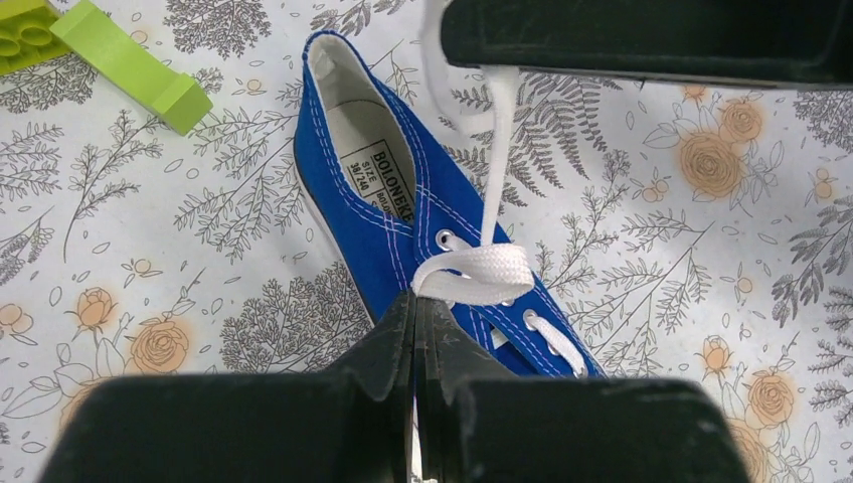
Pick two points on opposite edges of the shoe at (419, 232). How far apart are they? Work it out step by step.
Actual size ~ 6.8 cm
Edge pixels: (355, 280), (475, 192)
Size in the image = sqrt((475 - 355)**2 + (280 - 192)**2) = 149 px
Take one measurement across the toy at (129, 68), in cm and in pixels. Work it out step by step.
Actual size ~ 2.4 cm
Edge pixels: (117, 85), (144, 49)
Size in the image = sqrt((144 - 117)**2 + (85 - 49)**2) = 45 px
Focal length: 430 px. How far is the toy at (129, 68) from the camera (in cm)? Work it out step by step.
Depth = focal length * actual size / size in the image = 430 * 2.4 / 45 = 22.9 cm
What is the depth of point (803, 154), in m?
0.28
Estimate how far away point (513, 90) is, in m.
0.11
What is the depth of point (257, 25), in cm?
25.8
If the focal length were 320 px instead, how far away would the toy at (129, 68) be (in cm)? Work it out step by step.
Depth = focal length * actual size / size in the image = 320 * 2.4 / 45 = 17.1 cm
